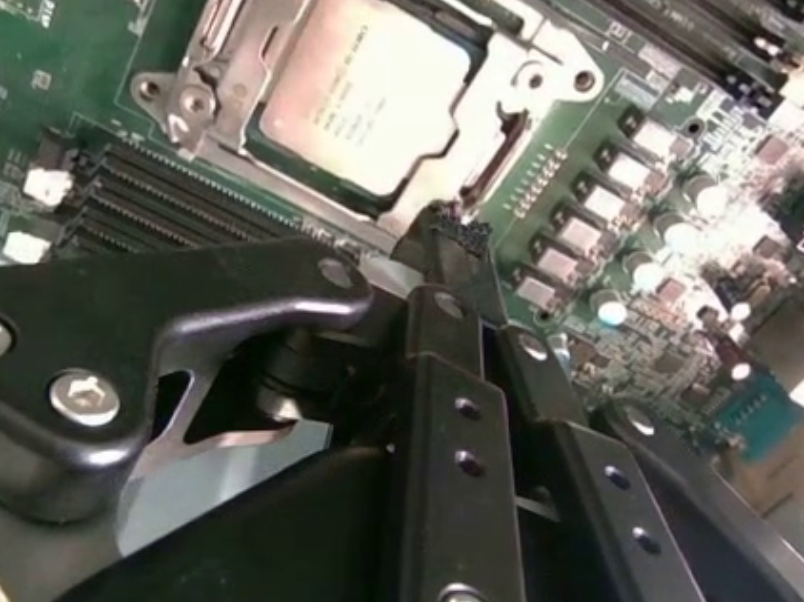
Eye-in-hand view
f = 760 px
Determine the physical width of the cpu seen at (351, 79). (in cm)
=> roughly 4.4 cm
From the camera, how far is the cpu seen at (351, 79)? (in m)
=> roughly 0.181 m
